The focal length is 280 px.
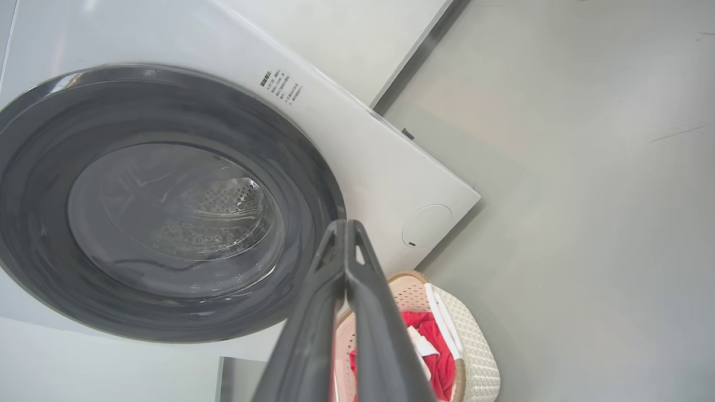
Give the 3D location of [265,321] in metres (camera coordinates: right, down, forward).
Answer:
(-0.177, 0.231, 0.529)

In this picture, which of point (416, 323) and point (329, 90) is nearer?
point (329, 90)

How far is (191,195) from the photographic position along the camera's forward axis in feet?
1.439

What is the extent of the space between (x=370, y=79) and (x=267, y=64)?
738 mm

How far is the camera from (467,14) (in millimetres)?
1005

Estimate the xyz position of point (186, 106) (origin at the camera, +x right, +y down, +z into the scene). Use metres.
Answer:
(-0.200, -0.110, 0.338)

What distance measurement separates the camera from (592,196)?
44.6 centimetres

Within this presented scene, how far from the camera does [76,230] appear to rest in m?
0.391

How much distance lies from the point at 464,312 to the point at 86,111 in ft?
1.905

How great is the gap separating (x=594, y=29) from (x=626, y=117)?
9.78 inches

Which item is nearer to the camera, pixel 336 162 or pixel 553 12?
pixel 336 162

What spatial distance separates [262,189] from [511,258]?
449 millimetres

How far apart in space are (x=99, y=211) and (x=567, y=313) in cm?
69.6

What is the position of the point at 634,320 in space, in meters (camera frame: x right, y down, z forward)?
(0.352, 0.151, 0.337)

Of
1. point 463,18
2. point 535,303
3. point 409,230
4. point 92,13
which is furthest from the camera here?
point 463,18

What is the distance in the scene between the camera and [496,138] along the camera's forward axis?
2.165ft

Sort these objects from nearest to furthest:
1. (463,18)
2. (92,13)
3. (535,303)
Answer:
(92,13) < (535,303) < (463,18)

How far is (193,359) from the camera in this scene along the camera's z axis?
1.135 meters

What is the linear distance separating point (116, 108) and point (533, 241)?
62.8 centimetres

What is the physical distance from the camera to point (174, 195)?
16.92 inches

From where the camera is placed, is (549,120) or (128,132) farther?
(549,120)

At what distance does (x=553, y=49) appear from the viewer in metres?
0.642

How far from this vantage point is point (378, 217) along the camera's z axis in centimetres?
52.5
